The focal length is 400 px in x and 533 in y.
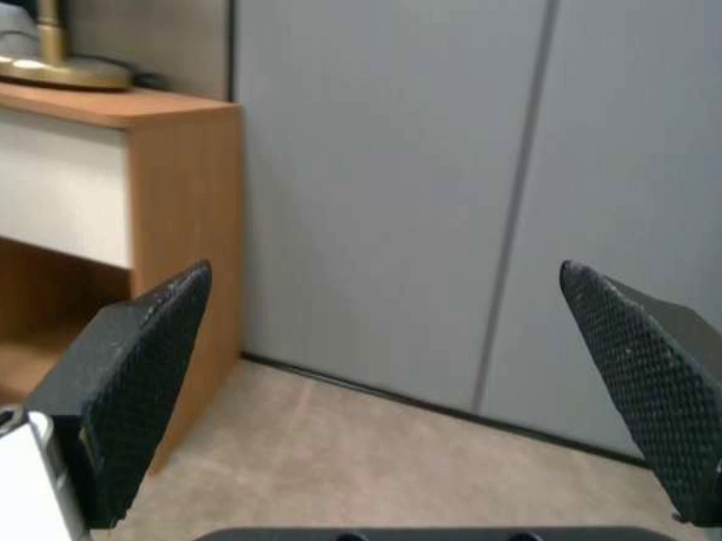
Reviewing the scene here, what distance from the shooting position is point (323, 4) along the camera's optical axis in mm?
716

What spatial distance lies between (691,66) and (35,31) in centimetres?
121.5

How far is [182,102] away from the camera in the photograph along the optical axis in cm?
68.8

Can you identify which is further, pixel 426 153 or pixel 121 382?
pixel 426 153

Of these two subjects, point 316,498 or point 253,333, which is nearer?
point 316,498

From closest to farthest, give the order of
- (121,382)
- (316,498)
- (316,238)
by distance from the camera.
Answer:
(121,382), (316,498), (316,238)

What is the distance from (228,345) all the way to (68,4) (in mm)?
625

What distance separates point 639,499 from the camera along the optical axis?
2.583 ft

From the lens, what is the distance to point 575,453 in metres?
0.858

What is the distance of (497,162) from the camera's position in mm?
745

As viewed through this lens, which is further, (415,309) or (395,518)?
(415,309)

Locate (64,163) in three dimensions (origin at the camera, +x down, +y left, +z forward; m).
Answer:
(-0.113, 0.415, 0.535)

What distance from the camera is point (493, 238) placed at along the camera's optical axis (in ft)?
2.560

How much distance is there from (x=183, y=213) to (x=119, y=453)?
0.615 metres

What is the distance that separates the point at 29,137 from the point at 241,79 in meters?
0.358

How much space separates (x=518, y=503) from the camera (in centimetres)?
72.7

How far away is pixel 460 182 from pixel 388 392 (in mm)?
383

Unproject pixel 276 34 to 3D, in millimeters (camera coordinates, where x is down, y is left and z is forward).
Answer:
(-335, 161, 741)

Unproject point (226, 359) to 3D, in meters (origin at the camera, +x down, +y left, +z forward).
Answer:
(0.149, 0.298, 0.868)

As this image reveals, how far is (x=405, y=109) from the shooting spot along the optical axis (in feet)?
2.436

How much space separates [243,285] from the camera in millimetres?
883

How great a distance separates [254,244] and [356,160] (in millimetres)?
263

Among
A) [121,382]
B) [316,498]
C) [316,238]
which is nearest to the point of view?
[121,382]
